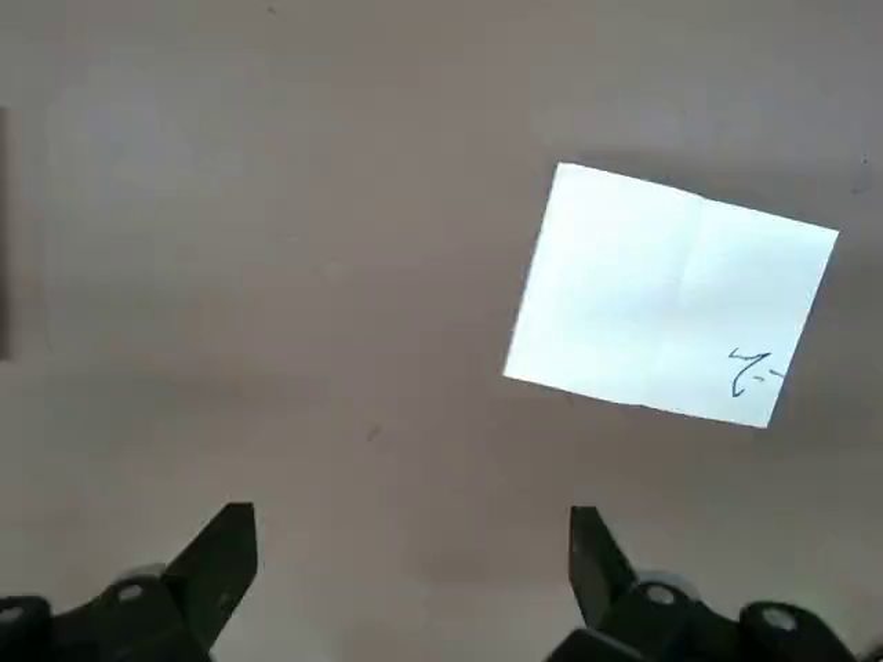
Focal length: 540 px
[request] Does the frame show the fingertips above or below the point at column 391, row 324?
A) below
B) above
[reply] A)
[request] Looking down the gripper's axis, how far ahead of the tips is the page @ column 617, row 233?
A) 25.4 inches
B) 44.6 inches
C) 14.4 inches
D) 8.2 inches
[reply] C)
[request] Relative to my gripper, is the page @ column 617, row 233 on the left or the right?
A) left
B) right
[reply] B)
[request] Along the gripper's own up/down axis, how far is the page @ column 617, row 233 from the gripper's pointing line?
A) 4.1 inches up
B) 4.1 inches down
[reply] A)
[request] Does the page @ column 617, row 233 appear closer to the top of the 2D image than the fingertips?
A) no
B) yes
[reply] B)
